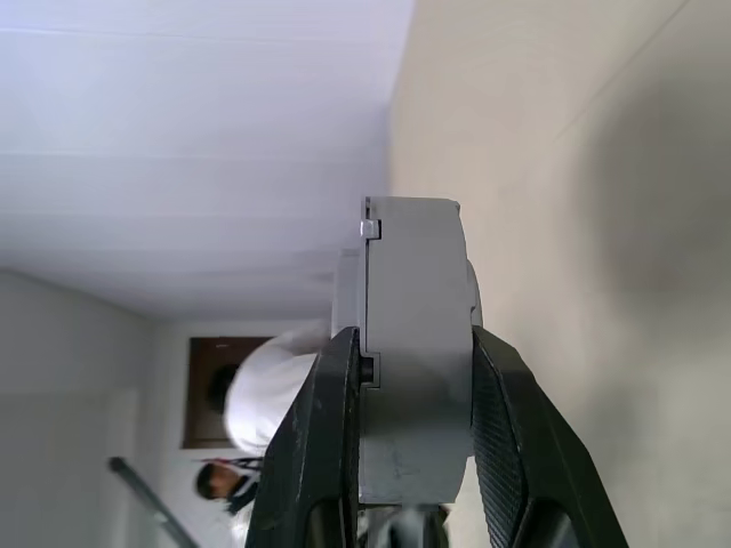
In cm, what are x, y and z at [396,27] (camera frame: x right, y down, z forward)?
(4.7, -31.2, 57.0)

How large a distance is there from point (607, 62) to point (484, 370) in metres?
0.168

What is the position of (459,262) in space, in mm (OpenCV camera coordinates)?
(21, -2, 97)

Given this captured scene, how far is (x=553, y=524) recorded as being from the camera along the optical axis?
6.0 centimetres

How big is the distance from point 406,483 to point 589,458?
0.042 metres

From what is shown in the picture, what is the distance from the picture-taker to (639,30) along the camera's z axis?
166mm

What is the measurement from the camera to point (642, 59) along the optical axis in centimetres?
16.4

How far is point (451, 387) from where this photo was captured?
90 millimetres

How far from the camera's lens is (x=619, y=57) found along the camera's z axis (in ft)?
0.580

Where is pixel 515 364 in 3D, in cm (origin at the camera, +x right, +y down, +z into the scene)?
(2.7, 1.6, 7.9)

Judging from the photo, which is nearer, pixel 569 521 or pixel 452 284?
pixel 569 521

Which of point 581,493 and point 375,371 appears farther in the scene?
point 375,371

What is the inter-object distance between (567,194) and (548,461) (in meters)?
0.177

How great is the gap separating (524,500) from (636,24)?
0.182 m

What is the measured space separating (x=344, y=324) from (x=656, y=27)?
15.9 cm

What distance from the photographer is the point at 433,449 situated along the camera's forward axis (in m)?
0.092

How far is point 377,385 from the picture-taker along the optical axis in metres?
0.088

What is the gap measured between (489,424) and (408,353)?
0.020 metres

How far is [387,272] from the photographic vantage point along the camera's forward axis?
0.095 metres

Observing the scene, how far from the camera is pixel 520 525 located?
0.207 feet
